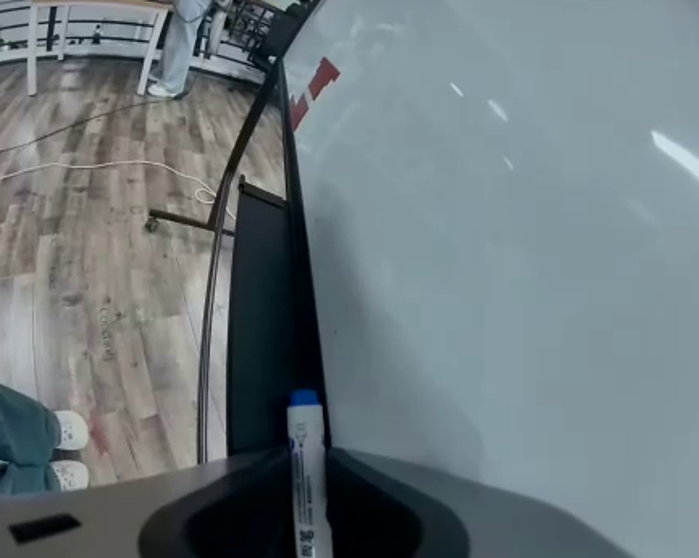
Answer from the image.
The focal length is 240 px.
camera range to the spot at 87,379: 48.3 cm
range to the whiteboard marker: 7.0 cm
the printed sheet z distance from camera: Not in the image
